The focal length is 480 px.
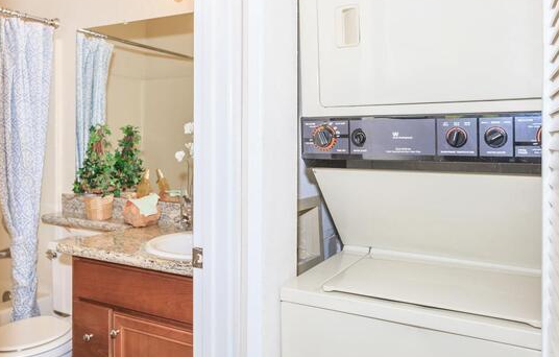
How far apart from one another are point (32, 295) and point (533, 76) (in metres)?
2.65

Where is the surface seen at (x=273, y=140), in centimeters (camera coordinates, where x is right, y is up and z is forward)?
(-2, 10, 126)

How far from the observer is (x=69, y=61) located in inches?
109

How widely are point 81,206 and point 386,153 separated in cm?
201

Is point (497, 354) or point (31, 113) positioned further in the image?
point (31, 113)

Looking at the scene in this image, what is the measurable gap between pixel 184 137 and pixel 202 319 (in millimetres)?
1363

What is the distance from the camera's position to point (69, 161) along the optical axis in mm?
2823

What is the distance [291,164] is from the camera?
1.37 metres

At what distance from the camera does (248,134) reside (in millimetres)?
1196

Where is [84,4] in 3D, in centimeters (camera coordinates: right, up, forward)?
(-110, 98, 269)

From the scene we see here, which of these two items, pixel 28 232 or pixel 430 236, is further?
pixel 28 232

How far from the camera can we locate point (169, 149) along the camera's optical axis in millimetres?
2512

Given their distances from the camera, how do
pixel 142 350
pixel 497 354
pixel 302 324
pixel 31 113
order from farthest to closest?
pixel 31 113, pixel 142 350, pixel 302 324, pixel 497 354

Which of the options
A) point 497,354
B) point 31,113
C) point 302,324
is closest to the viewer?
point 497,354

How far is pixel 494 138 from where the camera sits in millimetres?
1164

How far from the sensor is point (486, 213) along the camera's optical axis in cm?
130

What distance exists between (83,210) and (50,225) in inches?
11.4

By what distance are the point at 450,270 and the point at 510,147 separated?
17.0 inches

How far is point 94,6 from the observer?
2.66 metres

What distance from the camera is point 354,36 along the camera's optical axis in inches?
51.4

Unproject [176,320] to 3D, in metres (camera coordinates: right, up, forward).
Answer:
(-0.35, -0.48, 1.63)

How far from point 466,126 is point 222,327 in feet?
2.61

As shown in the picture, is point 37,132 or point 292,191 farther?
point 37,132
